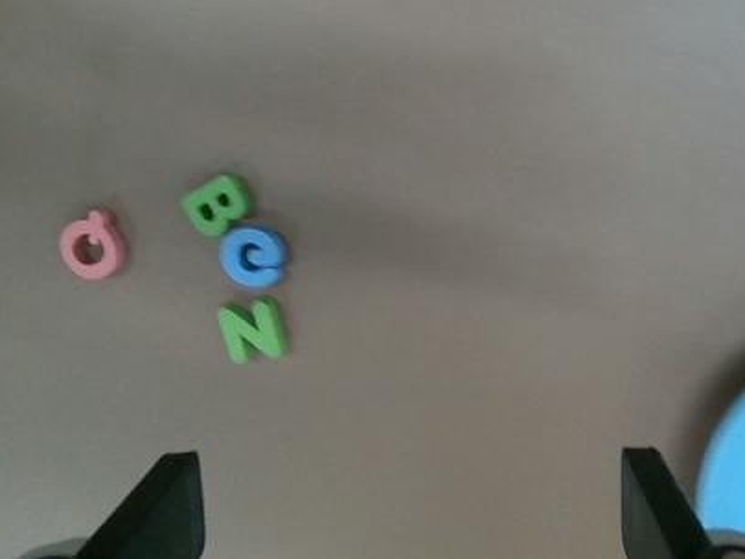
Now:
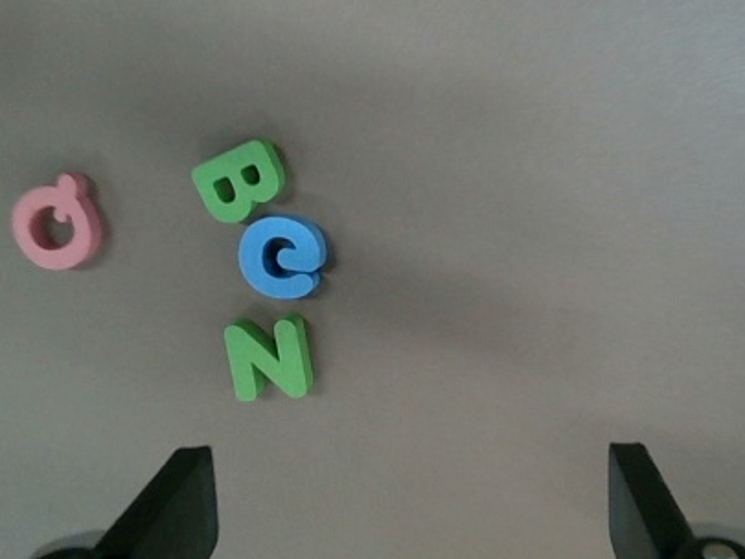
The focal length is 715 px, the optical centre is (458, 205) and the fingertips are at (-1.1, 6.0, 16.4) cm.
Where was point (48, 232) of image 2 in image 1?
[86, 252]
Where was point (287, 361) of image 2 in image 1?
[265, 331]
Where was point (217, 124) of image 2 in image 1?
[198, 163]
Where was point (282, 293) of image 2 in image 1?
[256, 282]
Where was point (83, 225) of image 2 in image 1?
[110, 245]
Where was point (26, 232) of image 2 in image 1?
[71, 254]
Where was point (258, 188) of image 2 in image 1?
[229, 209]
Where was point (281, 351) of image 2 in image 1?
[259, 325]
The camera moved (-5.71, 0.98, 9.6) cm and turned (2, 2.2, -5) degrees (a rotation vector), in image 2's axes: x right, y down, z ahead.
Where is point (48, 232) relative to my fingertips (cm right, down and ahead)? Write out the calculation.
Same point in image 1: (86, 252)
Lens distortion: small
Corrected for the turn = (86, 252) rotated by (-2, -2.2, 5) degrees = (46, 244)
Disparity in y = 244 − 232 = 12 px
Pixels from centre = 244 − 205 = 39 px
Depth = (focal length × move down − pixels from centre × move ahead) ÷ disparity = (715 × 0.98 − 39 × 9.6) ÷ 12 = (700.7 − 374.4) ÷ 12 = 326.3 ÷ 12 = 27.2 cm
Right of the camera ≈ -15.8 cm
Down from the camera ≈ 1.1 cm
Offset = (right, down, depth) − fingertips = (-15.8, 1.1, 27.2) − (-1.1, 6.0, 16.4) = (-14.7, -4.9, 10.8) cm
Between the fingers? no
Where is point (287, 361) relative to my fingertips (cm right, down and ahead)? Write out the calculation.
Same point in image 1: (265, 331)
Lens distortion: small
Corrected for the turn = (265, 331) rotated by (-2, -2.2, 5) degrees = (222, 340)
Disparity in x = 222 − 287 = -65 px
Pixels from centre = 222 − 458 = -236 px
Depth = (focal length × move right − pixels from centre × move ahead) ÷ disparity = (715 × (-5.71) − (-236) × 9.6) ÷ (-65) = (-4082.65 − (-2265.6)) ÷ (-65) = -1817.05 ÷ (-65) = 28.0 cm
Right of the camera = (x − centre x) × depth ÷ focal length = (287 − 458) × 28.0 ÷ 715 = -6.7 cm
Down from the camera = (y − centre y) × depth ÷ focal length = (361 − 205) × 28.0 ÷ 715 = 6.1 cm
Offset = (right, down, depth) − fingertips = (-6.7, 6.1, 28.0) − (-1.1, 6.0, 16.4) = (-5.6, 0.1, 11.6) cm
Between the fingers? no
